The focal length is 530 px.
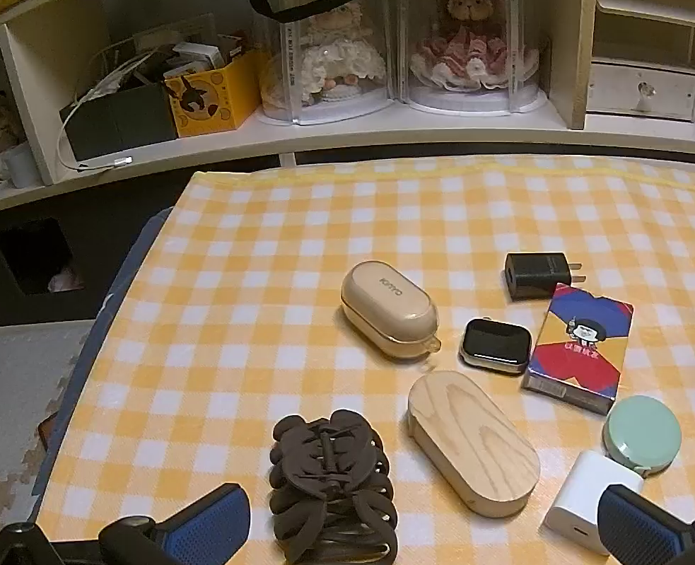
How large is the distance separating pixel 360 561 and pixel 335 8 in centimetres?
55.7

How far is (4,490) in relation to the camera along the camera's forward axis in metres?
0.568

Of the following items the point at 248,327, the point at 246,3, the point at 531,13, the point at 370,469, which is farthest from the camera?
the point at 246,3

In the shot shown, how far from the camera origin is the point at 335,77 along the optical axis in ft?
2.050

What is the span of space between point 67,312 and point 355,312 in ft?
2.260

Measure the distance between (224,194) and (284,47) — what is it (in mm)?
218

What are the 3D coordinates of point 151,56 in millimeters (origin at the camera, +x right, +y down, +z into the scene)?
(-269, -309, 634)

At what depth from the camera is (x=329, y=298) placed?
0.381m

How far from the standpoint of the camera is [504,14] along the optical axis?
20.99 inches

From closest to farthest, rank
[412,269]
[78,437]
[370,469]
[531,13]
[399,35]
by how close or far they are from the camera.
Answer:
[370,469] < [78,437] < [412,269] < [531,13] < [399,35]

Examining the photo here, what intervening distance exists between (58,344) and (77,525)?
2.116 feet

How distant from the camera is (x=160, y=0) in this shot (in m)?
0.731

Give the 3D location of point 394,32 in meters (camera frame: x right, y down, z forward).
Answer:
(0.049, -0.319, 0.618)

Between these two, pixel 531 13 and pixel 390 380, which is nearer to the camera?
pixel 390 380

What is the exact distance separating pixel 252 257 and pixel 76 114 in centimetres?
45.1

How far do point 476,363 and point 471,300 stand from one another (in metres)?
0.063

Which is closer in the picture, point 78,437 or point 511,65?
point 78,437

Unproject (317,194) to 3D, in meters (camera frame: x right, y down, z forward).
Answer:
(-0.028, -0.080, 0.478)

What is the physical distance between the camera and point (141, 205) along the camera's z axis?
681 millimetres

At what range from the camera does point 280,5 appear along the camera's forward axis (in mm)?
550

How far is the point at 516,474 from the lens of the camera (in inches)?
9.68

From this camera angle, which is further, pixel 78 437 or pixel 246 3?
pixel 246 3

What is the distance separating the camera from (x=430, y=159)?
0.503 metres
